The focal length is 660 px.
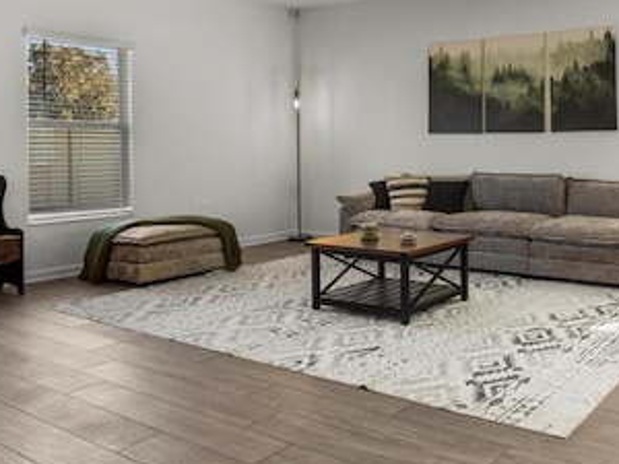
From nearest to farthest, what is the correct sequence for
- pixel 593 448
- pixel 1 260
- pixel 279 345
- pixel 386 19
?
1. pixel 593 448
2. pixel 279 345
3. pixel 1 260
4. pixel 386 19

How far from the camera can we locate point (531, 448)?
2.50 metres

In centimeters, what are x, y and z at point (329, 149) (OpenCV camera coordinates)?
(26, -103, 821)

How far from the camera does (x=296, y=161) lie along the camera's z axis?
28.1 feet

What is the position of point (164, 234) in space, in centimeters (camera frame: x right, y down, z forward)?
(-118, -1, 596)

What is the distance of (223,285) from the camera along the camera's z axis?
18.8 ft

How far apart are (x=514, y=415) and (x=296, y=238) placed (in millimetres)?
5713

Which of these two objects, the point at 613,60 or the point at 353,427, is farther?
the point at 613,60

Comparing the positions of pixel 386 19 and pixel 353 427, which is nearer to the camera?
pixel 353 427

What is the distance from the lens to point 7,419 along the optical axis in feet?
10.4

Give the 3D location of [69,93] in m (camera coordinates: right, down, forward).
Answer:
(-2.14, -1.29, 6.46)

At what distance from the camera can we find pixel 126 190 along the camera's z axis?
22.9ft

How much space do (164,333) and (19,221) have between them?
250cm

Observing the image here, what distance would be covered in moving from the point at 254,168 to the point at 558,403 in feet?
18.5

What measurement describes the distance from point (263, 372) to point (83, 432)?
2.93ft

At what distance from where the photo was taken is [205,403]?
10.6ft

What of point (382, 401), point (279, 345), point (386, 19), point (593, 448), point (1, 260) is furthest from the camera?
point (386, 19)

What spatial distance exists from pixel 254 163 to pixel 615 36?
4.31m

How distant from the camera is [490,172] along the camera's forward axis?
673 cm

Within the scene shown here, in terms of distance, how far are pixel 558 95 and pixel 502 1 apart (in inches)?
47.4

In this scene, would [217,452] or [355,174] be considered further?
[355,174]

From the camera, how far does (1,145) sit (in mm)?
6048

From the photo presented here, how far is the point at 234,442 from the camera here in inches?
109
